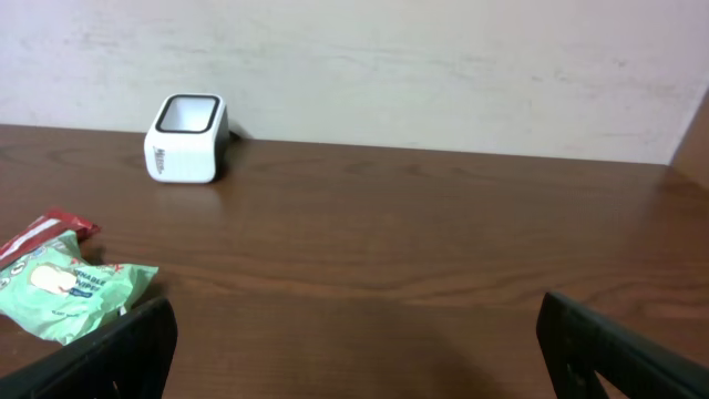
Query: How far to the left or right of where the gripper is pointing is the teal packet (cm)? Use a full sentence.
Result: In the left-right direction, the teal packet is displaced from the claw by 20.7 centimeters to the left.
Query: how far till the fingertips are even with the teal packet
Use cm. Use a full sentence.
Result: The gripper's remaining advance to be level with the teal packet is 13.1 centimeters.
